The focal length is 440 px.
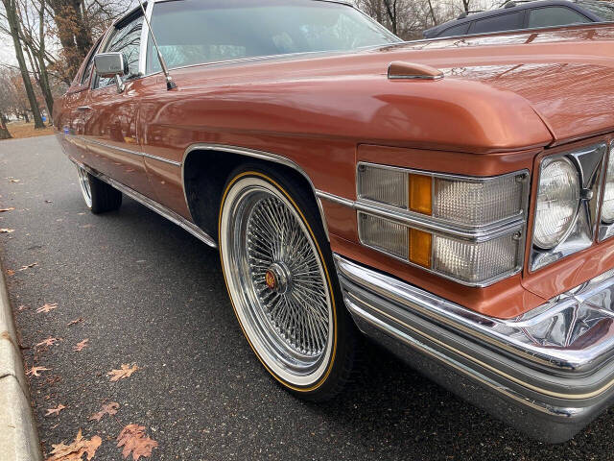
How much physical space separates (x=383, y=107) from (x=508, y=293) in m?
0.51

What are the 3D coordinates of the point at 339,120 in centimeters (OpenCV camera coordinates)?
(8, -28, 112)

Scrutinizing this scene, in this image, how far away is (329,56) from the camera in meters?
2.03

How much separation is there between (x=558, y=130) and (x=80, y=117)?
12.5 ft

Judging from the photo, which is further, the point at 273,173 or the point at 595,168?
the point at 273,173

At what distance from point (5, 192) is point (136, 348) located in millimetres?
5616

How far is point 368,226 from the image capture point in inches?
45.4

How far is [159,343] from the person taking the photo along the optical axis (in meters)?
2.25

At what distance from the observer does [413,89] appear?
3.23ft

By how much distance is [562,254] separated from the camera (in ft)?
3.57

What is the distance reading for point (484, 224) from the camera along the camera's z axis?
3.07 ft

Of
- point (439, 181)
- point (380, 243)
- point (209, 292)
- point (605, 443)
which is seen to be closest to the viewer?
point (439, 181)

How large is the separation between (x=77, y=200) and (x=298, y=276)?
4865mm

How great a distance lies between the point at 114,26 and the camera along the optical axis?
3635 millimetres

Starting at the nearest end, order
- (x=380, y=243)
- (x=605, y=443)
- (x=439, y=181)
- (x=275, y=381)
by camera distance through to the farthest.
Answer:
(x=439, y=181)
(x=380, y=243)
(x=605, y=443)
(x=275, y=381)

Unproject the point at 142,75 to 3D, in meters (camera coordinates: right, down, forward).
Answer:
(-0.98, -0.93, 2.64)

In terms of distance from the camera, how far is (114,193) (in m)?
4.72

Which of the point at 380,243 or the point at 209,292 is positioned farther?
the point at 209,292

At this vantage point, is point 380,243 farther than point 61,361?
No

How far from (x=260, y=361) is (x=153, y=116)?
1277 millimetres

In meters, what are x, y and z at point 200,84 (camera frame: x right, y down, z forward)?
(-0.45, -0.62, 1.87)

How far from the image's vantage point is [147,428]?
5.56 feet

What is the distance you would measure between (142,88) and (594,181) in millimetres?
2213
